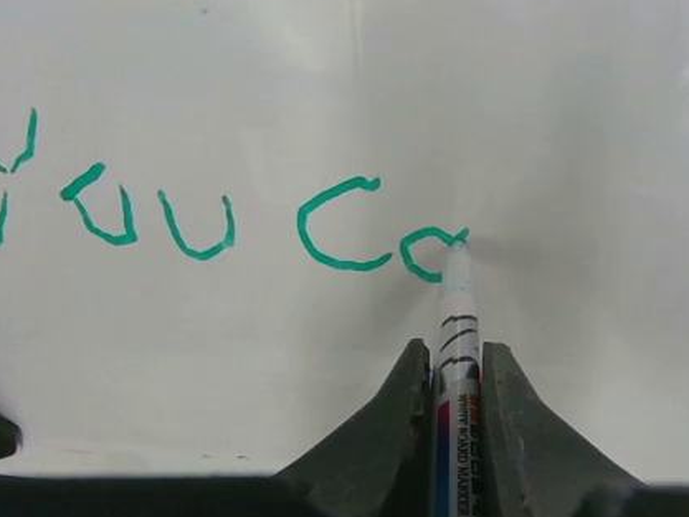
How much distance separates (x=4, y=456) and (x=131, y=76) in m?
0.161

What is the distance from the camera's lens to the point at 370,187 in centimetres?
18.8

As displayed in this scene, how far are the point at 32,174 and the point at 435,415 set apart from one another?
143mm

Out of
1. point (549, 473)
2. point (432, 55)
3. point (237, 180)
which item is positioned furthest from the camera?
point (237, 180)

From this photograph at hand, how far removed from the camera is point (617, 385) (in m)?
0.207

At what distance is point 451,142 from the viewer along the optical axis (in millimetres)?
176

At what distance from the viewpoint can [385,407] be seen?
10.6 centimetres

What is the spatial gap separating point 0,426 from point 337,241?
0.494 feet

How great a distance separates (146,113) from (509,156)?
9.2 centimetres

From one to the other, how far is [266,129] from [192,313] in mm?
69

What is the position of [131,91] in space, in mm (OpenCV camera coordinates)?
(-52, -41, 189)

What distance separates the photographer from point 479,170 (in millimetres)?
178

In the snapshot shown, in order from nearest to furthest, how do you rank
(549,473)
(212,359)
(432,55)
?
1. (549,473)
2. (432,55)
3. (212,359)

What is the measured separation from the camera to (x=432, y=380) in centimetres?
13.1

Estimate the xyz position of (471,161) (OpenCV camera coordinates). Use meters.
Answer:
(0.032, -0.024, 0.177)

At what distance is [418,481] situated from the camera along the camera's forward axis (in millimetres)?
94

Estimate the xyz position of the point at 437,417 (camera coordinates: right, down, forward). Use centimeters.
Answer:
(1.6, 2.7, 11.9)

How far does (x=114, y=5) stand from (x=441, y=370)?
11.6 cm

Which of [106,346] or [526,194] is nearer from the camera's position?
[526,194]

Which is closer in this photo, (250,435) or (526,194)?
(526,194)

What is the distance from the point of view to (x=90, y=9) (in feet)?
0.589

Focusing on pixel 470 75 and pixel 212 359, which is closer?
pixel 470 75

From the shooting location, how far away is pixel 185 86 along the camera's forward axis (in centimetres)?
18.5
